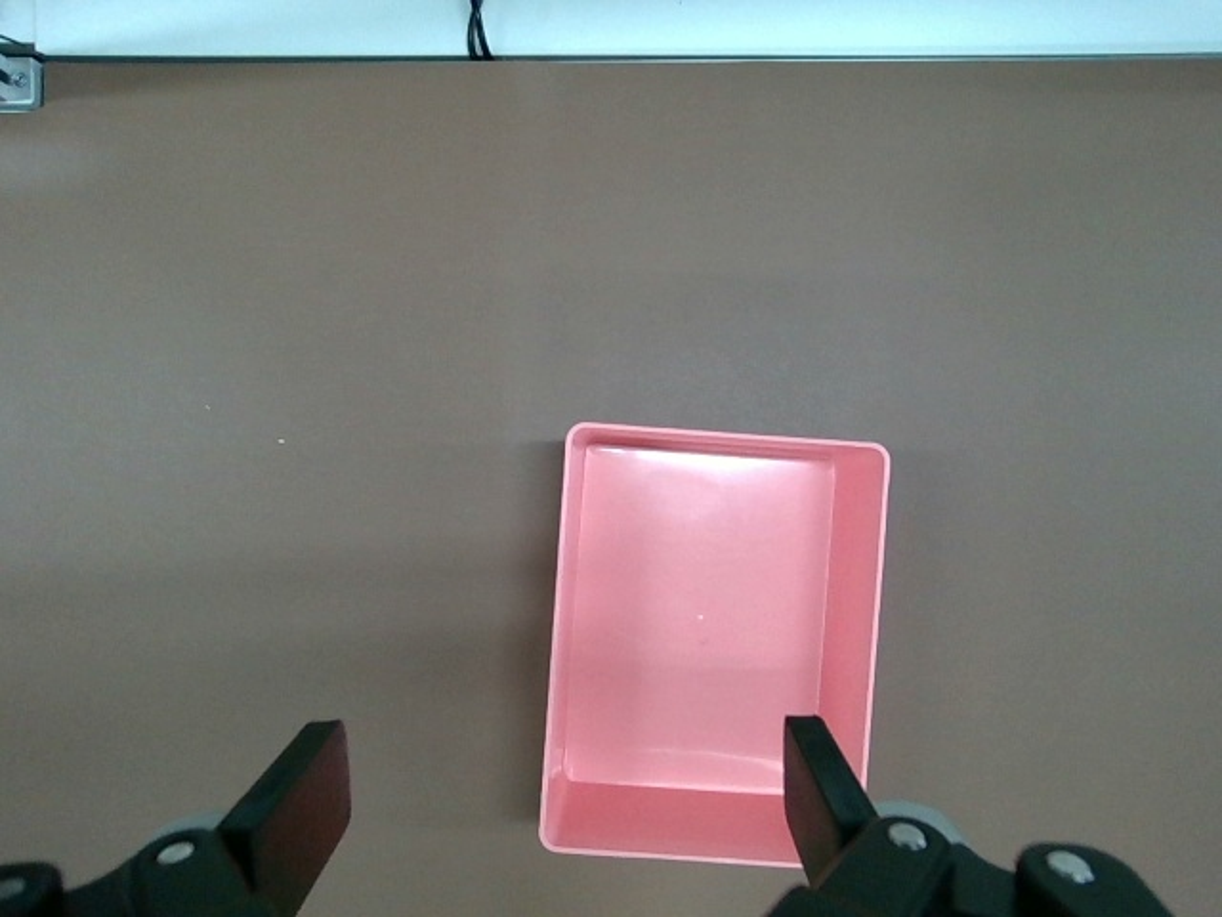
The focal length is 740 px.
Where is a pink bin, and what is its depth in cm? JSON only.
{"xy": [718, 577], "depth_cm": 64.4}
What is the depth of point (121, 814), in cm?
64.8
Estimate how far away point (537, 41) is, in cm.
63.8
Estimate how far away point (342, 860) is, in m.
0.648
